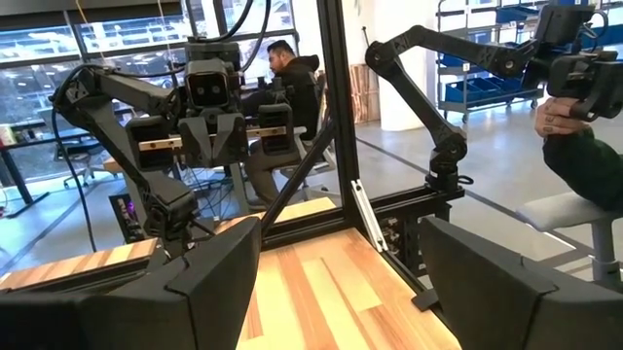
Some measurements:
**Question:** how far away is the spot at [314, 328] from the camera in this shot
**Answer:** In camera coordinates, the spot at [314, 328] has a depth of 462 mm.

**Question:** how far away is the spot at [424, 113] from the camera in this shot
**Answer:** In camera coordinates, the spot at [424, 113] has a depth of 763 mm.

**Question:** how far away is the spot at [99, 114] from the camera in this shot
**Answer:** In camera coordinates, the spot at [99, 114] has a depth of 547 mm.

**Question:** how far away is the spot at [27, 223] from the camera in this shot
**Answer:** In camera coordinates, the spot at [27, 223] has a depth of 3166 mm.

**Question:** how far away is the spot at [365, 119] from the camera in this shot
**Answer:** In camera coordinates, the spot at [365, 119] has a depth of 4808 mm.

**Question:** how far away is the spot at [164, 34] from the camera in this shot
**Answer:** In camera coordinates, the spot at [164, 34] has a depth of 3334 mm.

